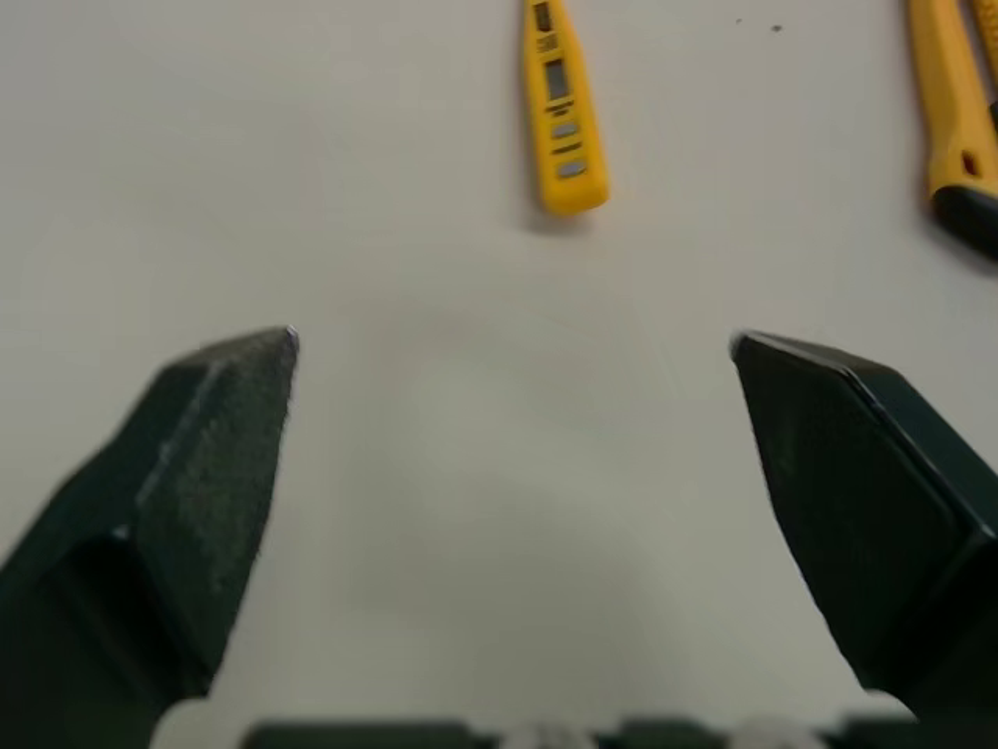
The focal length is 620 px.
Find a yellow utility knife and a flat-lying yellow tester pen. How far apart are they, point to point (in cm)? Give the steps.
Yellow utility knife: pixel (958, 113), depth ≈ 18.5 cm
Flat-lying yellow tester pen: pixel (573, 180), depth ≈ 16.3 cm
Difference across the image ≈ 12.4 cm
Depth difference = 18.5 - 16.3 = 2.2 cm
Total distance = √(difference across the image² + depth difference²) = √(12.4² + 2.2²) = 12.6 cm
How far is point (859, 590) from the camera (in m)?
0.069
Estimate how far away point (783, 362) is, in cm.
8.3
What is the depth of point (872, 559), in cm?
6.7
